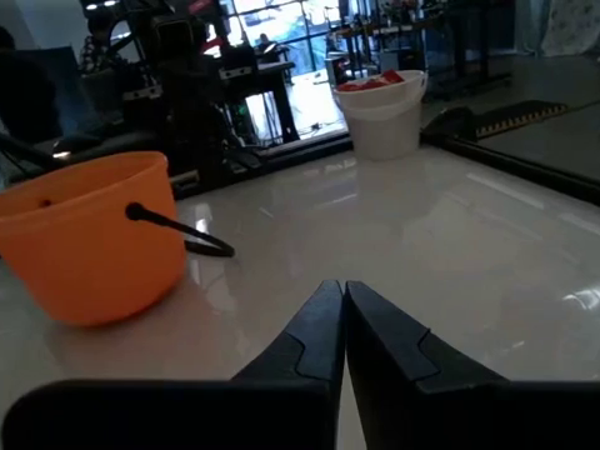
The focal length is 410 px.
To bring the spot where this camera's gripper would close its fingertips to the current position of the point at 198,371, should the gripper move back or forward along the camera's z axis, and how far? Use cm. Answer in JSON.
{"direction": "forward", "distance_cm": 20.6}

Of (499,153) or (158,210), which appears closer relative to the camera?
(158,210)

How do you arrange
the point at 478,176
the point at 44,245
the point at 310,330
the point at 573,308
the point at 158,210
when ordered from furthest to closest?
the point at 478,176
the point at 158,210
the point at 44,245
the point at 573,308
the point at 310,330

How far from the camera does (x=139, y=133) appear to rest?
1.063m

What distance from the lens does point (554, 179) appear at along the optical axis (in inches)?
17.74

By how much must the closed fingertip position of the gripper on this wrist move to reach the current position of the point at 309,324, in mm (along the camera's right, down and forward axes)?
(-11, 0, -31)

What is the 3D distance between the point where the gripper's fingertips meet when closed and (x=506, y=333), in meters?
0.224

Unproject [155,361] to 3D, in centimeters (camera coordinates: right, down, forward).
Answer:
(-11.9, 11.3, 33.5)

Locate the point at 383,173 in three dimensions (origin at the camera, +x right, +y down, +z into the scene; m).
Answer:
(0.125, -0.078, 0.613)

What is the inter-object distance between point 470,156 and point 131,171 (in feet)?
1.503

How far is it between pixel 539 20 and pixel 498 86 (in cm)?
116.1

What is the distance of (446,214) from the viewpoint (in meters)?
0.455

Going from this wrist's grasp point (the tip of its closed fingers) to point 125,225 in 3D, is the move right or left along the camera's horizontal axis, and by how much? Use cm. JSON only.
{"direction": "left", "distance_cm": 16.6}

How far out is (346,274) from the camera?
1.277 feet

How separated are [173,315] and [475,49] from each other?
5.259 meters

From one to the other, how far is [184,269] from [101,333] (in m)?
0.113

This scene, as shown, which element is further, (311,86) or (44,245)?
(311,86)

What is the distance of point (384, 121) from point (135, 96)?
361 mm

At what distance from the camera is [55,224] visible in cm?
32.7

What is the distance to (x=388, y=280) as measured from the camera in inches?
14.44

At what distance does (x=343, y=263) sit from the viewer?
1.344 feet

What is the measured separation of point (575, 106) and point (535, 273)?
3840 millimetres

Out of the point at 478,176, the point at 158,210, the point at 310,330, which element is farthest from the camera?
the point at 478,176

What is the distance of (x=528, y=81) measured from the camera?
14.323 ft

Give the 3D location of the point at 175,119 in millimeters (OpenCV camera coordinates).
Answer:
(-201, -170, 659)

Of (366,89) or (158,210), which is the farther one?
(366,89)

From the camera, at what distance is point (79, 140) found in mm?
1063
